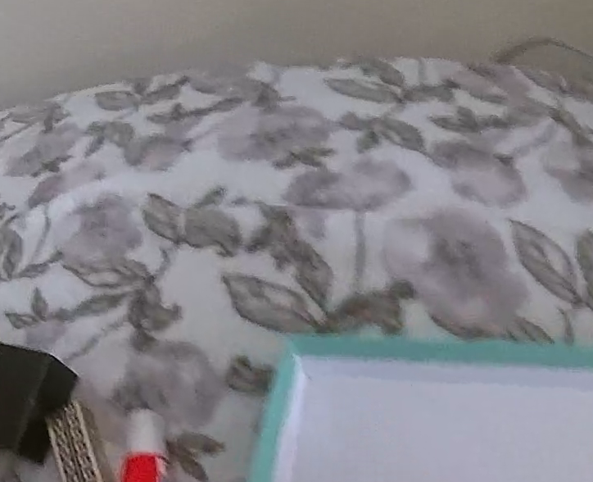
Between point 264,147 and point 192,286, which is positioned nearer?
point 192,286

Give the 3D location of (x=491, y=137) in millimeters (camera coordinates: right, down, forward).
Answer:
(124, -71, 305)

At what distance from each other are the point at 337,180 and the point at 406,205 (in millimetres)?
45

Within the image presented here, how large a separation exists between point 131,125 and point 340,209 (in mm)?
202

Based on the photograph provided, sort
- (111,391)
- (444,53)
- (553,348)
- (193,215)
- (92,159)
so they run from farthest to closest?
(444,53) > (92,159) > (193,215) > (111,391) > (553,348)

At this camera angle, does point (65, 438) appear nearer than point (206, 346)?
Yes

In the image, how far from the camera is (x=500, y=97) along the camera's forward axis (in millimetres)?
334

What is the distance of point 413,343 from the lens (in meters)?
0.187

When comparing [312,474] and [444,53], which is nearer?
[312,474]

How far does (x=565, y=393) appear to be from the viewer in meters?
0.187

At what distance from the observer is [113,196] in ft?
1.062

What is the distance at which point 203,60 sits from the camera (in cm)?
44.3

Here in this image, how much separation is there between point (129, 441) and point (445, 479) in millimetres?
133

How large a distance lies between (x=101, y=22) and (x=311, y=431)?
41.9 cm

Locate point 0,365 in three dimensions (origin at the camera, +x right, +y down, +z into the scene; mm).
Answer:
(-150, 55, 217)

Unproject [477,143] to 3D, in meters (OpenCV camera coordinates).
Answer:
(0.113, -0.065, 0.302)

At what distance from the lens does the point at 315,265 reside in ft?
0.842

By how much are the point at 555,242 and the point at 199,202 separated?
0.671 feet

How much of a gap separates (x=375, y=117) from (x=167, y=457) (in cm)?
24.7

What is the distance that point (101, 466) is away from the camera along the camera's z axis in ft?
0.642

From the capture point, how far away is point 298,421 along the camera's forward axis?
0.655 feet

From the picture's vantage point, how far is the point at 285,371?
0.189m

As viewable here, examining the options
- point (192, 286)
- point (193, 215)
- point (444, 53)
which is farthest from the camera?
point (444, 53)
